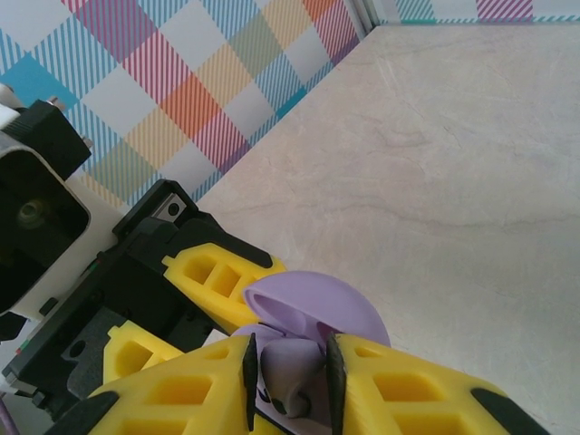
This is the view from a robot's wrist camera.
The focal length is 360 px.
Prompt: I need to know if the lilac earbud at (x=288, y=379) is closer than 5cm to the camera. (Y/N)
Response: N.

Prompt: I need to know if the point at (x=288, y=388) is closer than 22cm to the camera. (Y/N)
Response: Y.

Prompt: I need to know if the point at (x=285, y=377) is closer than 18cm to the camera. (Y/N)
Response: Y.

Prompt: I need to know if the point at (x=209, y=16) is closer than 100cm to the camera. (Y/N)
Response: Y.

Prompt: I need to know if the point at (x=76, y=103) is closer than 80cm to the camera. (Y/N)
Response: Y.

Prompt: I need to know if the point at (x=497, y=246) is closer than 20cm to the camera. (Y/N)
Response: N.

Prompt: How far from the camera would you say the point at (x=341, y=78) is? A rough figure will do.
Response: Approximately 69cm.

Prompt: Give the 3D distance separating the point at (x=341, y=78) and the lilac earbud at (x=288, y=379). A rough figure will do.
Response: approx 68cm

